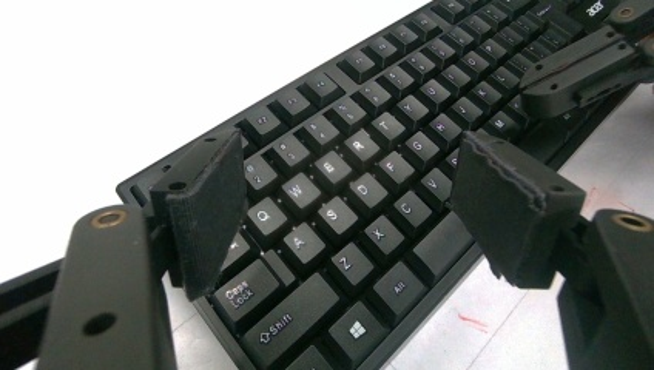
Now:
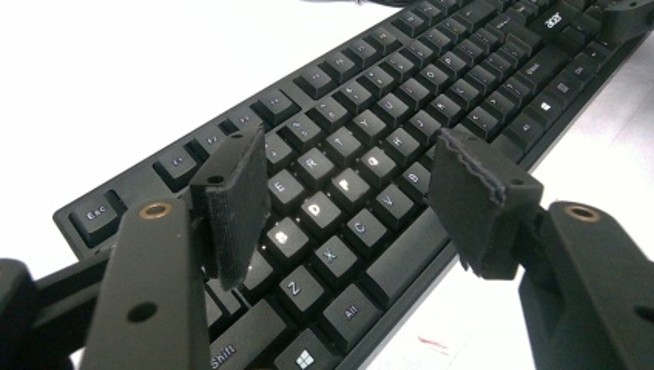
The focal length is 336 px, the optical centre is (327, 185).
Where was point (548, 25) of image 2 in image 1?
[589, 13]
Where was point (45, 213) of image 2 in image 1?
[103, 186]
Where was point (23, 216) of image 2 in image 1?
[83, 188]
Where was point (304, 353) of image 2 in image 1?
[357, 324]
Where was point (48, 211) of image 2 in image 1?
[105, 185]
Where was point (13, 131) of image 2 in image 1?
[68, 107]
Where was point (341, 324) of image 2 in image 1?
[391, 298]
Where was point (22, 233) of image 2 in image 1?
[83, 204]
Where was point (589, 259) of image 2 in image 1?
on the gripper
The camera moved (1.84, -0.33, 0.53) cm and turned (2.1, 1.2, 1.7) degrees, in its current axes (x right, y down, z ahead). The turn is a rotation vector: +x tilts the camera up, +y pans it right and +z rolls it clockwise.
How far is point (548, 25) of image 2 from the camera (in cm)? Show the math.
Same point in image 1: (589, 13)
Lens distortion: small
Without the rotation = (589, 13) rotated by (-2.1, -1.2, -1.7) degrees = (568, 23)
Shift in x = 568 - 548 = 20 px
Pixels from centre = 568 - 327 = 241 px
Depth = (focal length * move right - pixels from centre * move ahead) / shift = (336 * 1.84 - 241 * 0.53) / 20 = (618.24 - 127.73) / 20 = 490.51 / 20 = 24.5 cm
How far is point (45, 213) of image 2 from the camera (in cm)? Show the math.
Same point in image 1: (103, 186)
Lens distortion: small
Without the rotation = (103, 186) rotated by (-2.1, -1.2, -1.7) degrees = (93, 205)
Shift in x = 93 - 45 = 48 px
Pixels from centre = 93 - 327 = -234 px
Depth = (focal length * move right - pixels from centre * move ahead) / shift = (336 * 1.84 - (-234) * 0.53) / 48 = (618.24 - (-124.02)) / 48 = 742.26 / 48 = 15.5 cm
